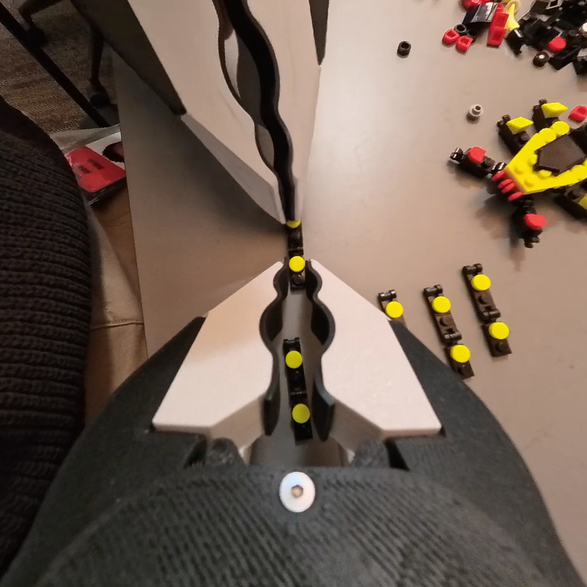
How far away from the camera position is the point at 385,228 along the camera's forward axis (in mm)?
159

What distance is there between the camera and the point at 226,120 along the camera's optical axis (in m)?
0.11

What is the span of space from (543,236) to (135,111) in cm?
24.5

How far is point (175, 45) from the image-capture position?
95 mm

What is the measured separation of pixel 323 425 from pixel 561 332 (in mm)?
143

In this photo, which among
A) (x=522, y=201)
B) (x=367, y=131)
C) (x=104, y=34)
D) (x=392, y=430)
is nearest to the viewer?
(x=392, y=430)

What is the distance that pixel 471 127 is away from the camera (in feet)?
0.55

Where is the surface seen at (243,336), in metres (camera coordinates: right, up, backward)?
(-0.014, -0.013, -0.088)

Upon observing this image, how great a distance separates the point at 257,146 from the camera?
123mm

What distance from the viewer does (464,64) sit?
177 millimetres

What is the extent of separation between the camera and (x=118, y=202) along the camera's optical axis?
0.742ft

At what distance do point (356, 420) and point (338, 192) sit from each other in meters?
0.13

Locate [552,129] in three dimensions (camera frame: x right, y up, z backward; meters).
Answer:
(0.132, 0.084, -0.146)

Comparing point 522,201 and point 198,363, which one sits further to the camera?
point 522,201

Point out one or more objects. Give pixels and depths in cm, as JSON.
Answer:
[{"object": "black strip", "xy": [295, 244], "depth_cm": 15.5}]

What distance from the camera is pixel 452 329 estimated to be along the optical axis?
0.14 m

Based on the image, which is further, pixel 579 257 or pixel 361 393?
pixel 579 257

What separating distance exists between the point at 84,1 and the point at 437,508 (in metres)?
0.15
